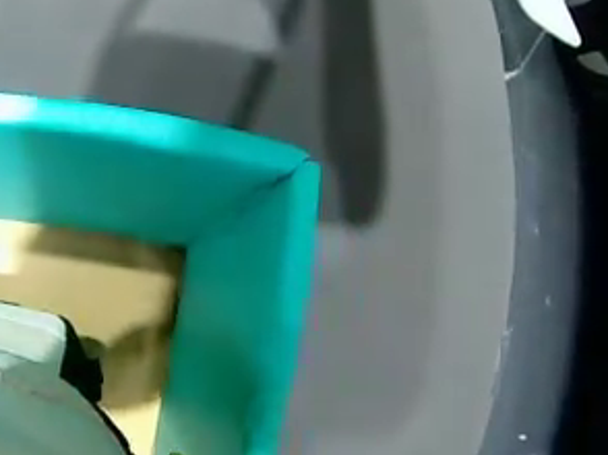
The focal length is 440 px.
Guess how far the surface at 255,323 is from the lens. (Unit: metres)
Approximately 0.120 m.
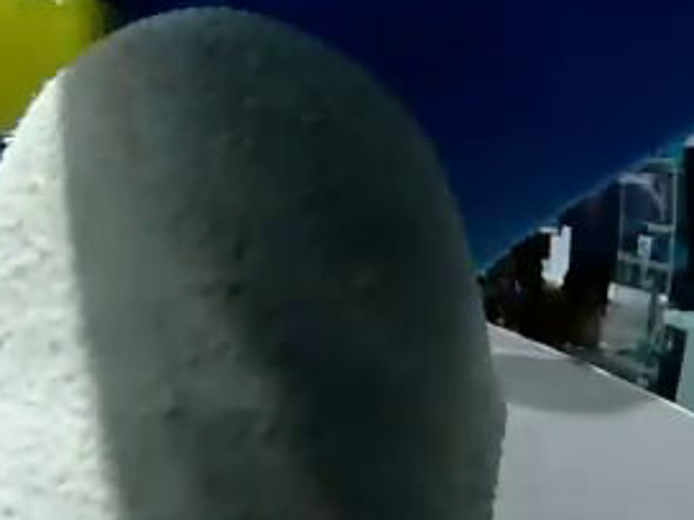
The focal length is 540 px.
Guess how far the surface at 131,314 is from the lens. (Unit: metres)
Approximately 0.046 m.
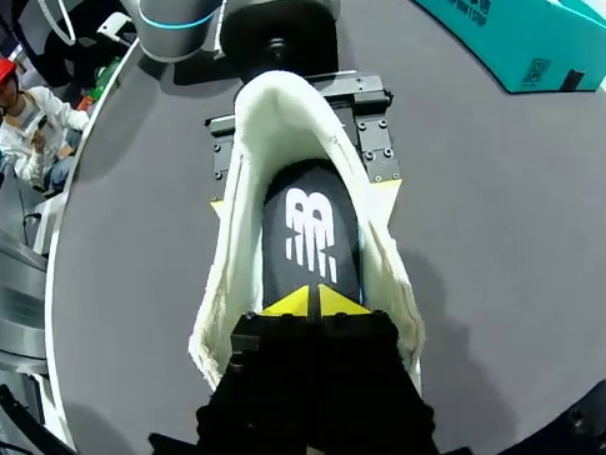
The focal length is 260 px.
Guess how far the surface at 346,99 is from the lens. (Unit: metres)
Approximately 0.154 m.
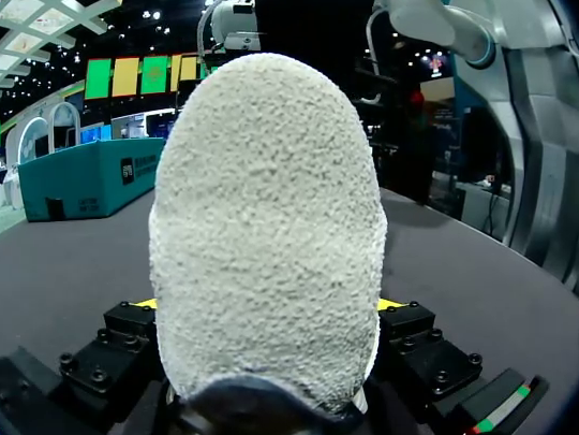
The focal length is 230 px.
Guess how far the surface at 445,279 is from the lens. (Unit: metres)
Approximately 0.174 m.
